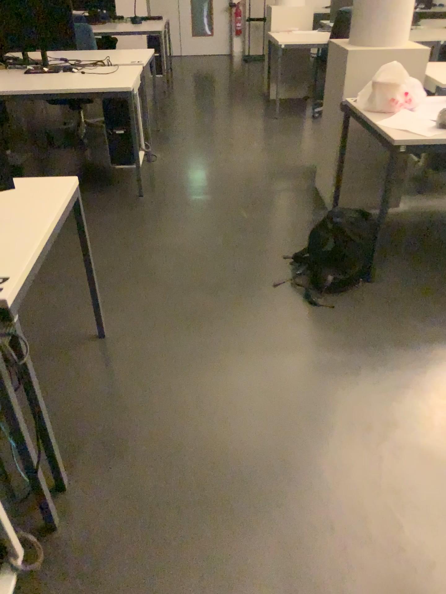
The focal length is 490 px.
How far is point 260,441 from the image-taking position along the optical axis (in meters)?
1.71

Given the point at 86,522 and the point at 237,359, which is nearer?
the point at 86,522

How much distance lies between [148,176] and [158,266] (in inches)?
54.8

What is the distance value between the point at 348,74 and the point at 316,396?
192 centimetres

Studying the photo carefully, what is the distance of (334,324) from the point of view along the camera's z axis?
2.24m

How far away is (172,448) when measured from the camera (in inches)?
66.5

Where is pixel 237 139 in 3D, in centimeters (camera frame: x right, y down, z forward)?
(14, -142, 464)

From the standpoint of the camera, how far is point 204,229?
3.08m

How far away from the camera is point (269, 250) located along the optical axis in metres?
2.85

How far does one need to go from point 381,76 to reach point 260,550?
2.20 m

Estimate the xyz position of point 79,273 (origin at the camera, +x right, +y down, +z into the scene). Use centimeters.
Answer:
(-77, -9, 266)

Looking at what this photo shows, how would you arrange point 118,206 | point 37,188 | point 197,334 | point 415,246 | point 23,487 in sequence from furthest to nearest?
1. point 118,206
2. point 415,246
3. point 197,334
4. point 37,188
5. point 23,487

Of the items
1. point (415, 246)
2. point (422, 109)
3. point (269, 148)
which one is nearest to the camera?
point (422, 109)

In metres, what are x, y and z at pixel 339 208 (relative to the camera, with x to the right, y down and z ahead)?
(0.75, -0.52, 3.15)

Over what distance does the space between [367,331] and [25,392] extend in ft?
4.91

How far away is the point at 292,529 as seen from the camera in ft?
4.71

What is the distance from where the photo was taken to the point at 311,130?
15.7ft

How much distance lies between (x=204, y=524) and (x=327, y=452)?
0.48 m

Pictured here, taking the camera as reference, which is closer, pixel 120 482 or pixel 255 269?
pixel 120 482

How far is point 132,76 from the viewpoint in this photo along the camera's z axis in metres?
3.31

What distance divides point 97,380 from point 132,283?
72cm

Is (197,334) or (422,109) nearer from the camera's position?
(197,334)

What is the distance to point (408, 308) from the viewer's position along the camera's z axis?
234cm
